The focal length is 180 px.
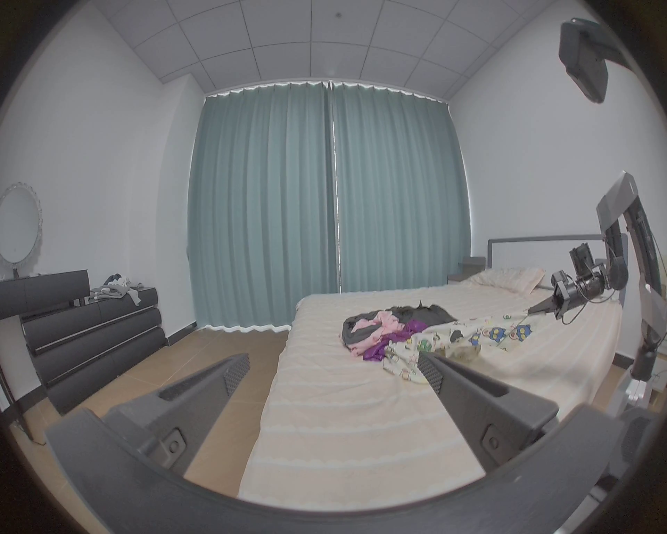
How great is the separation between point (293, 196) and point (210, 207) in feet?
2.984

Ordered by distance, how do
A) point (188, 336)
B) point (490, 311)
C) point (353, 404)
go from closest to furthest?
point (353, 404) < point (490, 311) < point (188, 336)

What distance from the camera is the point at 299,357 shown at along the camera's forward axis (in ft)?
1.869

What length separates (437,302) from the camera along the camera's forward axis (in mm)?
1078

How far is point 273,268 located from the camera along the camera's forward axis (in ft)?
5.723

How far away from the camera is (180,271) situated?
151.4cm

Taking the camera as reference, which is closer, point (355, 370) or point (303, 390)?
point (303, 390)

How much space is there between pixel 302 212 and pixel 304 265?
1.733 feet

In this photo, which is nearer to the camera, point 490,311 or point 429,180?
point 490,311

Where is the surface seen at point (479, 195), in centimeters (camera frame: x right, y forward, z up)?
(175.2, 168.9, 85.1)

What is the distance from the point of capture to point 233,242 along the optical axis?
169.4cm

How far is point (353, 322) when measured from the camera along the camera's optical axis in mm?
737

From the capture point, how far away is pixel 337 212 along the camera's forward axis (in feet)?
5.652

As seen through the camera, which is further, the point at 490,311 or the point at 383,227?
the point at 383,227

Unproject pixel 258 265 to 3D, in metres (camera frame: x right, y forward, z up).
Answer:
(-0.747, 1.738, 0.008)

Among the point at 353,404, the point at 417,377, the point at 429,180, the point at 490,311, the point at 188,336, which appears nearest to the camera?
the point at 353,404

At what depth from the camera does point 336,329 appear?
30.90 inches

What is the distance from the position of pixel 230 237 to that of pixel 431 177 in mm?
2331

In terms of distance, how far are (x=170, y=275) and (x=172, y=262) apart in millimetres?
130

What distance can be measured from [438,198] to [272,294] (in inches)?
84.08

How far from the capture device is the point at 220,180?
5.301ft

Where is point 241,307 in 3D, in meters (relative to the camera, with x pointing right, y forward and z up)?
(-0.971, 1.771, -0.436)

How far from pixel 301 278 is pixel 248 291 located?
58.1 cm
